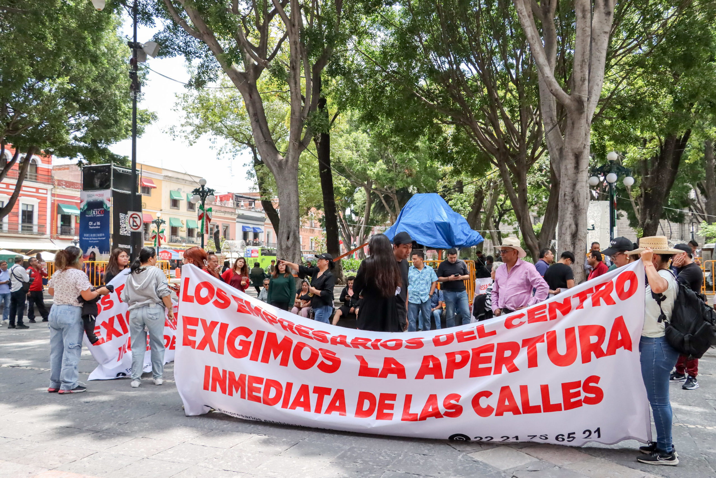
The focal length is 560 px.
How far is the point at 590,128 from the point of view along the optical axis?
34.0ft

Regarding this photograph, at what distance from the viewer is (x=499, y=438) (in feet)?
15.3

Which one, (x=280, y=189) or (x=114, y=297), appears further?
(x=280, y=189)

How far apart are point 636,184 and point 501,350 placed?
29.3 metres

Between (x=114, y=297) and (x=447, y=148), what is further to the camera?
(x=447, y=148)

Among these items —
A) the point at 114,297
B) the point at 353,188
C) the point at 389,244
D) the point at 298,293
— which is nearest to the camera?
the point at 389,244

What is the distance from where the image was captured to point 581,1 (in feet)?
33.0

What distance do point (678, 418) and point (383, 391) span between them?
3124mm

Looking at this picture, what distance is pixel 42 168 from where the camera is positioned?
43281 mm

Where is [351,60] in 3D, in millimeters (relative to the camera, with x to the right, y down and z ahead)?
(-184, -5467, 17188)

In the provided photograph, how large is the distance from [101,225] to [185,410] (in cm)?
1609

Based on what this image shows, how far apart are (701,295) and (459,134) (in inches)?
611

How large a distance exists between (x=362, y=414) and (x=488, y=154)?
1587cm

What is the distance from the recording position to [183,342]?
5.86m

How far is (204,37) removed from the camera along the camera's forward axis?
12.5 metres

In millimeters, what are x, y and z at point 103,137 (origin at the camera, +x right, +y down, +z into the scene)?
(-10378, -4131, 22922)

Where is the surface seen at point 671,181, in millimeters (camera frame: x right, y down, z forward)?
(11617, -2146, 20828)

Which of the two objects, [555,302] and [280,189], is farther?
[280,189]

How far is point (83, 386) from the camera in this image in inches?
271

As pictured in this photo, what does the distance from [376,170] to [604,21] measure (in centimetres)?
2007

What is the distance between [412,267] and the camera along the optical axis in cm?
1027

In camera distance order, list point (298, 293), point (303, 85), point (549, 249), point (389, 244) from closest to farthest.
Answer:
point (389, 244) < point (549, 249) < point (298, 293) < point (303, 85)

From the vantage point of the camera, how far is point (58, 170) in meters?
50.1
